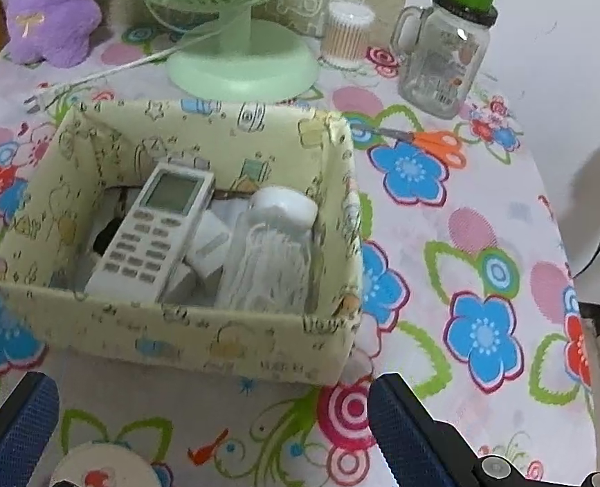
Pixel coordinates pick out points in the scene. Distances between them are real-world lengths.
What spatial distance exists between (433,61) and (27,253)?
1.356 feet

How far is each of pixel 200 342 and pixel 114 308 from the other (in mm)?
48

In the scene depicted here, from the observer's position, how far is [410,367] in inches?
11.61

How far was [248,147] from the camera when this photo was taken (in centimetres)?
29.5

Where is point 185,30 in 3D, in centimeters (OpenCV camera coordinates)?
(-13.1, -26.9, 47.2)

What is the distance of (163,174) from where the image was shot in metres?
0.294

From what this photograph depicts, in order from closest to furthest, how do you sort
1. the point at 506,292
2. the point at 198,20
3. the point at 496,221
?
the point at 506,292
the point at 496,221
the point at 198,20

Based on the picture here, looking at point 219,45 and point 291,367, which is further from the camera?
point 219,45

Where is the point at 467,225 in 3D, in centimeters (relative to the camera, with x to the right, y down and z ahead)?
(15.8, -1.7, 37.9)

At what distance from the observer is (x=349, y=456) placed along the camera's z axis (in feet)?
0.837

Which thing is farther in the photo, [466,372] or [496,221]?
[496,221]

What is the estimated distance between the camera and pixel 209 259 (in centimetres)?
28.0

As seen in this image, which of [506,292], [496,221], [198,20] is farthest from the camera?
[198,20]

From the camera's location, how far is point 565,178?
2.363 feet

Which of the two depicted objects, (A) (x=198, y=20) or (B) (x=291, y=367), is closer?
(B) (x=291, y=367)

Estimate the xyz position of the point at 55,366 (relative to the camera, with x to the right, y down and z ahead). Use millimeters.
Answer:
(-168, 87, 253)

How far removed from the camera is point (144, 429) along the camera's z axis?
0.242m

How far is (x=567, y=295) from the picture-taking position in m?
0.357

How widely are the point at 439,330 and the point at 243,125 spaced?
0.210m

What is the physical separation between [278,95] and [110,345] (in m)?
0.311

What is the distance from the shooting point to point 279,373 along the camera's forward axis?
0.802 feet

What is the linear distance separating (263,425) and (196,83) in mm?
344

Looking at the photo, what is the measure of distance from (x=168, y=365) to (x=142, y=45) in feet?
1.361
